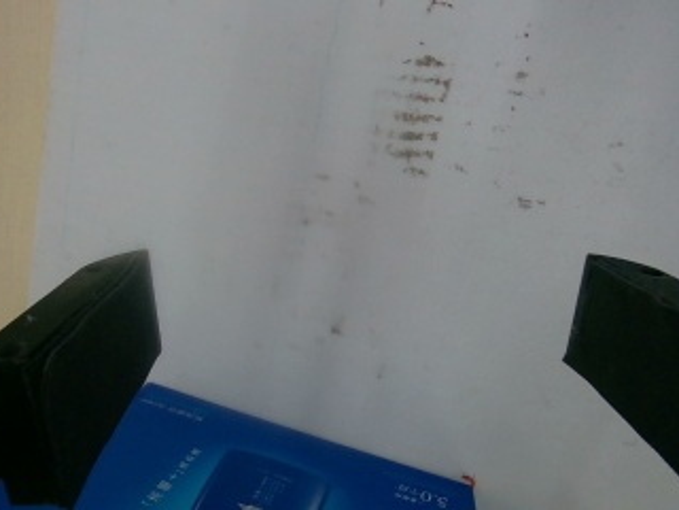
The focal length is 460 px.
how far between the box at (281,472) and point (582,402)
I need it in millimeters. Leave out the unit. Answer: 192
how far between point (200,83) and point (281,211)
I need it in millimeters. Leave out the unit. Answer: 103
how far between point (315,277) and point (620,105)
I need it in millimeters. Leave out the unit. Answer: 209
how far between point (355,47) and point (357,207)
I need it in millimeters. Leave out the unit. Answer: 100
